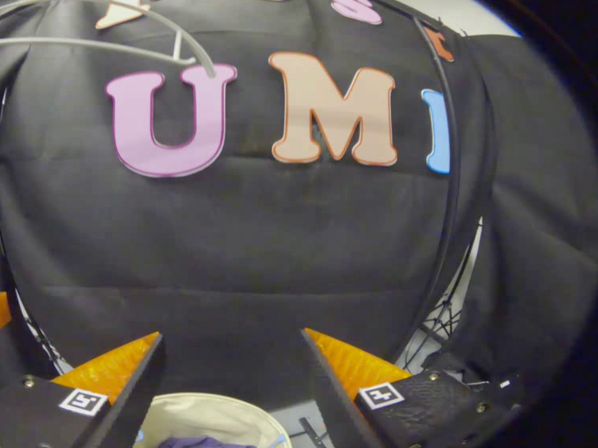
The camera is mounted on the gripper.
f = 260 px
[request] From the viewpoint of this shot, is pixel (318, 79) under 10 inches away?
[reply] No
[request] What's the straight distance from pixel (318, 79) over to pixel (30, 191), in inches?
[reply] Roughly 29.3 inches
[request] Quick one: depth of pixel (235, 376), in inches?
[reply] Roughly 21.9 inches
[request] Distance of pixel (374, 288) from the lens, in inches?
[reply] Roughly 25.8 inches
[request] please estimate depth for pixel (177, 329)
Report lengths in inches.
[reply] Roughly 18.9 inches
[request] Pixel (108, 165) is how far from the camera, in inches?
[reply] Roughly 15.8 inches
[request] Depth estimate for pixel (286, 200), please. Report lengths in inches.
[reply] Roughly 21.2 inches
